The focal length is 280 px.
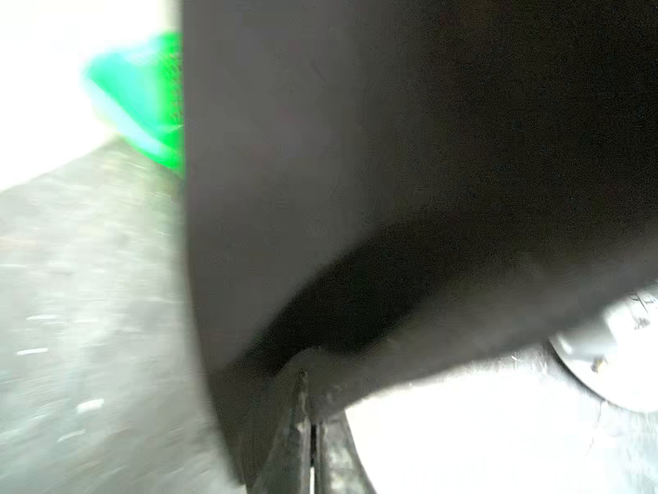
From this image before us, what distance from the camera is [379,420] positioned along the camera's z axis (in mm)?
196

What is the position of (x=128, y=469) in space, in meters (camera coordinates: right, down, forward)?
(-0.126, 0.129, 0.171)

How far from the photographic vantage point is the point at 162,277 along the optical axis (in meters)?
0.25

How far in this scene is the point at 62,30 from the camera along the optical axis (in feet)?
0.95

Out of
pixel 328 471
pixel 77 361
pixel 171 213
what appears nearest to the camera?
pixel 328 471

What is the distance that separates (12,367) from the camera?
0.20 meters

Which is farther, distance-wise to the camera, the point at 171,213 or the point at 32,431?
the point at 171,213

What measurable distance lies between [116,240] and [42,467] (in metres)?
0.17

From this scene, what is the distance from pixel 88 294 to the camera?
0.769 feet

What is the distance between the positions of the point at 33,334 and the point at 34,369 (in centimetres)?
2.9

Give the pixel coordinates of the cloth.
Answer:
(390,170)

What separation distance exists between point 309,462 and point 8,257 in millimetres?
357

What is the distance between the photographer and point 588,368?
209mm

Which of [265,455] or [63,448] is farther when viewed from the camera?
[63,448]

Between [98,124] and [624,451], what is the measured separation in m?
0.61

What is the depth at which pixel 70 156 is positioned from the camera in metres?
0.34

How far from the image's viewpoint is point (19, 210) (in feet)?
0.93

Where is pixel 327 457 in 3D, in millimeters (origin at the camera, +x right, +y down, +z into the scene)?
(-1, 45, 65)
